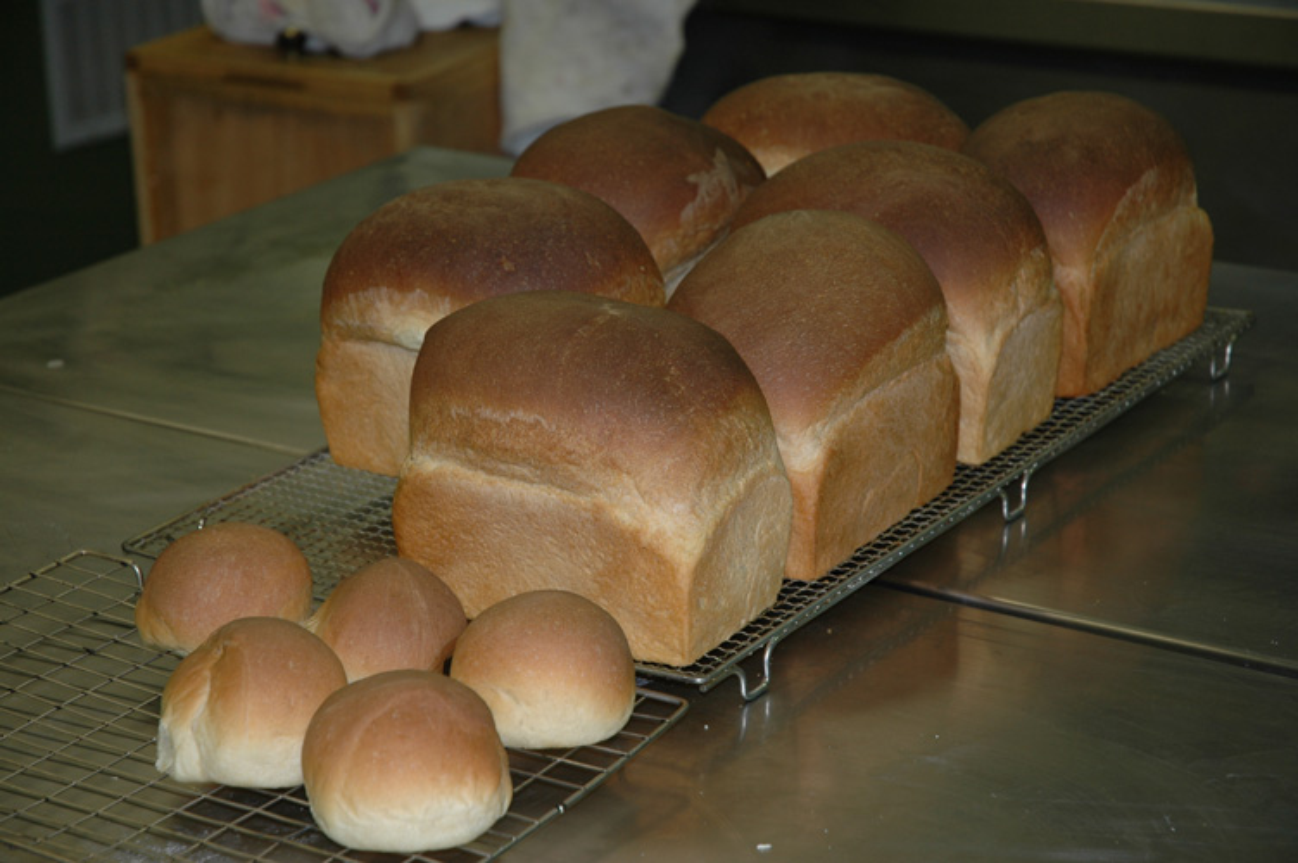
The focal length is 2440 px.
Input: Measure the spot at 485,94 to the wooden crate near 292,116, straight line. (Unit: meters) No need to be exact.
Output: 0.2
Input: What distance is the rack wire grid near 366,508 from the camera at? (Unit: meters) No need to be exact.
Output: 1.3
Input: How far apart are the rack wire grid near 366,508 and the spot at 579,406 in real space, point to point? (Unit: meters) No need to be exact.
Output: 0.2
